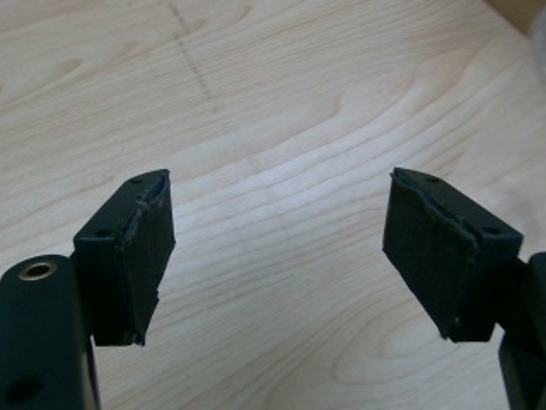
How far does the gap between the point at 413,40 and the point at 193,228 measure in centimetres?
18.3

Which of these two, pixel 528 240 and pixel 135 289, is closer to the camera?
pixel 135 289

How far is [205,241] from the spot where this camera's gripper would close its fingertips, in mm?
78

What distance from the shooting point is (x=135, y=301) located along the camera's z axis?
0.074 meters

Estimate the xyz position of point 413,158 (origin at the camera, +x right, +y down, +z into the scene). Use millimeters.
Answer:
(74, -25, 198)

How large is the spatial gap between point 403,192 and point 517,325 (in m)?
0.039

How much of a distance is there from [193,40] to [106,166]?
104mm

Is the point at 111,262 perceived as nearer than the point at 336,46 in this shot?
Yes

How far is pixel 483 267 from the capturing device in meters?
0.073

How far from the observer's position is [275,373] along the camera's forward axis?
0.150 meters

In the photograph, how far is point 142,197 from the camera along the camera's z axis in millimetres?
85

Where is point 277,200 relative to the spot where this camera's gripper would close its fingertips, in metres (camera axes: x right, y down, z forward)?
(0.002, 0.002, 0.078)

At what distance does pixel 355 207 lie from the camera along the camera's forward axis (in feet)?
0.606

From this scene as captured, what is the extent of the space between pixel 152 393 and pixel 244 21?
0.736 feet

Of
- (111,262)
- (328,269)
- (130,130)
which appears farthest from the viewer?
(130,130)

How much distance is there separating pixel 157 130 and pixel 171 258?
76mm

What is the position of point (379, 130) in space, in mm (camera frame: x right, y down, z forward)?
(58, -41, 206)

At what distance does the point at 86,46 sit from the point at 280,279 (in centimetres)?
19.6

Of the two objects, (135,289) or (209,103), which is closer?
(135,289)

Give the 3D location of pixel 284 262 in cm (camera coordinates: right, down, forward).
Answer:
(0.5, 2.6, 17.1)

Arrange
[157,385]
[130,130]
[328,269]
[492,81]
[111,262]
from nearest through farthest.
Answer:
[111,262] → [157,385] → [328,269] → [130,130] → [492,81]

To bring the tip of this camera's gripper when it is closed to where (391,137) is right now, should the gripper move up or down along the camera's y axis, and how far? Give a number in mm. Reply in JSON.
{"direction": "up", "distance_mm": 32}

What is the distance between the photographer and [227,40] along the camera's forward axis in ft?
0.780

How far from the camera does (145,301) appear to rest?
0.079m

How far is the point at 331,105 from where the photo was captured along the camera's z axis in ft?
0.702

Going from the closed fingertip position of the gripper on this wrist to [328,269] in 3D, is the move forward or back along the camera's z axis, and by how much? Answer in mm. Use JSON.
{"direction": "forward", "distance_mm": 63}

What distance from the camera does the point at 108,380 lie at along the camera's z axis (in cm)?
14.7
